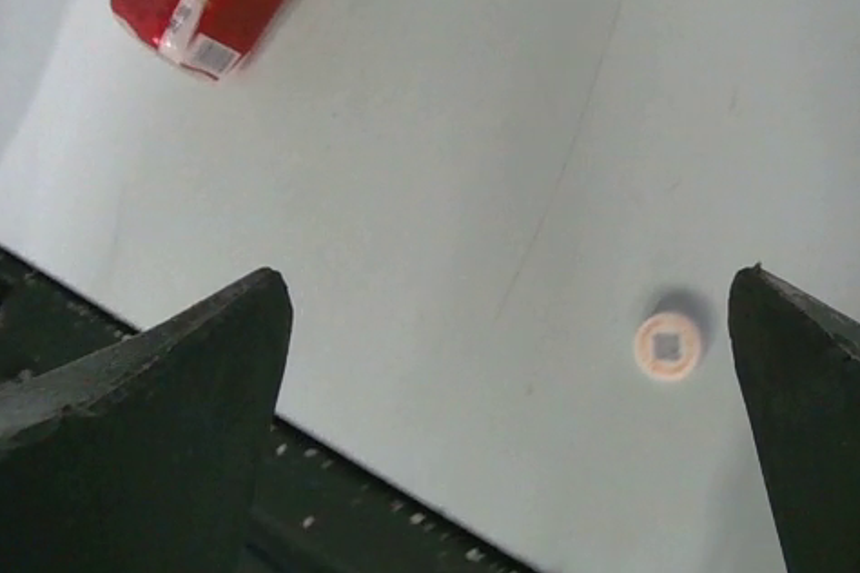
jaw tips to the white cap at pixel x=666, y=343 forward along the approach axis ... 0.083 m
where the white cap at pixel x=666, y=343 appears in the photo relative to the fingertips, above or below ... below
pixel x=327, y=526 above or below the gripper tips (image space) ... below
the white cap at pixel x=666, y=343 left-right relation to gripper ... right
